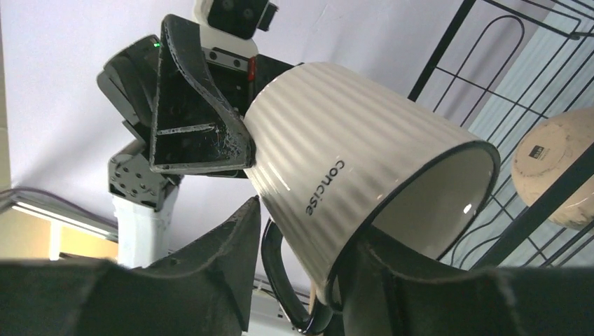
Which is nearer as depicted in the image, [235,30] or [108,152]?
[235,30]

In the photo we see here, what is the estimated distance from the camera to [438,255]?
143 millimetres

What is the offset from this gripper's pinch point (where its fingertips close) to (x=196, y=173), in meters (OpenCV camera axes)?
(-0.056, -0.014, 0.021)

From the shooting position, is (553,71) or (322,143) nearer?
(322,143)

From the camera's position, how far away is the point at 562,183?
178 millimetres

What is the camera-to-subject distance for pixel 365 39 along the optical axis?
57.7cm

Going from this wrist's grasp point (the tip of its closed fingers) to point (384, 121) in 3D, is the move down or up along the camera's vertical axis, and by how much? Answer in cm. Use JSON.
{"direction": "up", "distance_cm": 3.3}

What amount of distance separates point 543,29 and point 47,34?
0.909m

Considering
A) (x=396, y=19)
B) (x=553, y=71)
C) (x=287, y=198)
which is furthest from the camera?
(x=396, y=19)

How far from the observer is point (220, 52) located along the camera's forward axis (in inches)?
9.03

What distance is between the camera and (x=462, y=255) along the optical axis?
0.445 m

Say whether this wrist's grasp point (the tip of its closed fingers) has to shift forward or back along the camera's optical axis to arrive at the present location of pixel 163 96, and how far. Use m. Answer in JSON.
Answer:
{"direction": "forward", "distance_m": 0.035}

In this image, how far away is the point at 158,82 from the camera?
7.28 inches

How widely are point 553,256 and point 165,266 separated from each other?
1.298ft

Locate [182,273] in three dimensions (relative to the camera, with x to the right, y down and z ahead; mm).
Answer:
(-24, 21, 61)

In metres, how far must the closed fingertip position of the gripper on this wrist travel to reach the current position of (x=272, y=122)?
0.042

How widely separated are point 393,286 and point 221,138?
0.120m

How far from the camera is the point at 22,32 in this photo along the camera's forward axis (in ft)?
2.029

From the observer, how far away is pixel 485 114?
52.0cm

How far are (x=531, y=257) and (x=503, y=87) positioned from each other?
0.294 meters

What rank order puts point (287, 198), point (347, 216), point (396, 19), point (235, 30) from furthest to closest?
point (396, 19)
point (235, 30)
point (287, 198)
point (347, 216)

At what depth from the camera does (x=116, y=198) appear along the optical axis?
1.064 ft

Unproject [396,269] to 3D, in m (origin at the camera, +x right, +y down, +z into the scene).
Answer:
(0.022, 0.023, 0.068)

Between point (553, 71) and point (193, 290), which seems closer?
point (193, 290)

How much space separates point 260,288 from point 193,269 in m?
0.769

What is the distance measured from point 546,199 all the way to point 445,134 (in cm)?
13.7

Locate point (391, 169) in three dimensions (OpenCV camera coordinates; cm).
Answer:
(2.8, 0.0, 9.2)
